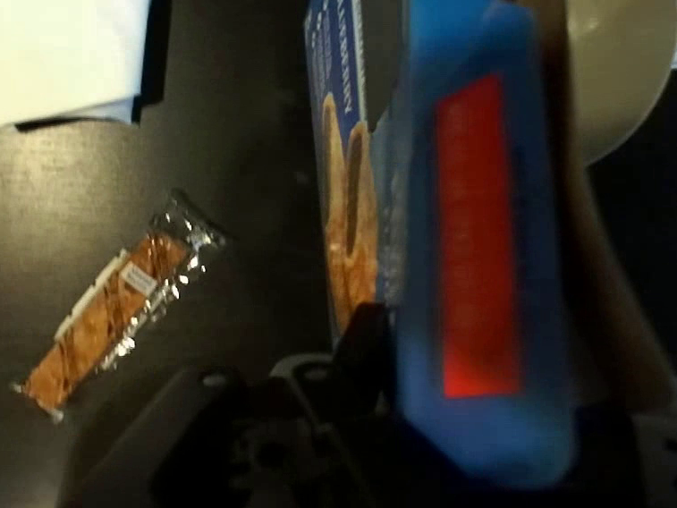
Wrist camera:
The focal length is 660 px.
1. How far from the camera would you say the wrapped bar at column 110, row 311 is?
It's roughly 40.8 cm from the lens.
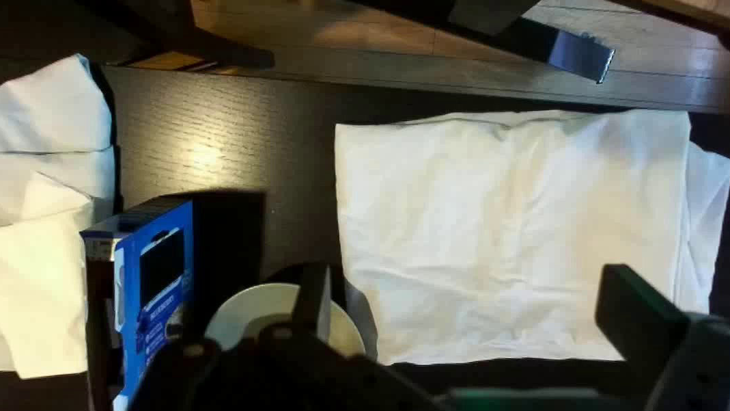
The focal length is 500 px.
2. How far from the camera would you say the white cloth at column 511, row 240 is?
It's roughly 49.2 cm from the lens.
